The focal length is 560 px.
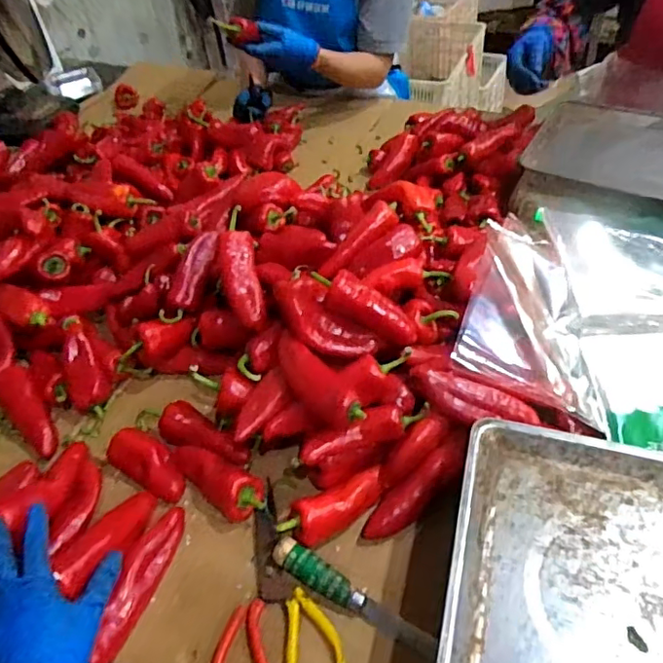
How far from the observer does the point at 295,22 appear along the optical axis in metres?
1.132

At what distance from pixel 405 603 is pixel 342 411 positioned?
0.186m

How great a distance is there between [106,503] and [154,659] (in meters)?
0.178

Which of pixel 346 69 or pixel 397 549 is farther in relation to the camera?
pixel 346 69

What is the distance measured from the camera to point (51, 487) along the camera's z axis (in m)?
0.639

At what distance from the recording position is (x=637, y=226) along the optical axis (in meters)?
0.739

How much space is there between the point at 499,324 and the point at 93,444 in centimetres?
52.8

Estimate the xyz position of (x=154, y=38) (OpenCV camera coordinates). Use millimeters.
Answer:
(-716, -1188, 2128)

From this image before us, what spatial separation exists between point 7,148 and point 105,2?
0.999 meters

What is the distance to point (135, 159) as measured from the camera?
1.048 meters

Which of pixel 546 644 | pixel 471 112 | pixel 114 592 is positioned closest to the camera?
pixel 546 644

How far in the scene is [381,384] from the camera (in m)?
0.615

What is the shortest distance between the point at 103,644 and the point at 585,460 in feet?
1.529

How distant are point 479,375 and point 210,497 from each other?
12.81 inches

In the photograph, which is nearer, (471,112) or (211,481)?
(211,481)

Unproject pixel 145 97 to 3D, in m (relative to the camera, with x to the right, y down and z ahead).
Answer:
(-0.481, -0.608, 1.383)

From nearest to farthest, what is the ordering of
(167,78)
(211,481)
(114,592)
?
(114,592), (211,481), (167,78)

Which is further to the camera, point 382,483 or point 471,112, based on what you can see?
point 471,112

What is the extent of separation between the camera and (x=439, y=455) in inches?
23.55

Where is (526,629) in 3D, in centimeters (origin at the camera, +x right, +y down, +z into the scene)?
(14.5, 21.7, 44.2)

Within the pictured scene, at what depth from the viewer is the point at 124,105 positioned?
4.399ft

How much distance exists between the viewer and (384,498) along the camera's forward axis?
61.0cm

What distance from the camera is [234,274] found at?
67.5 centimetres
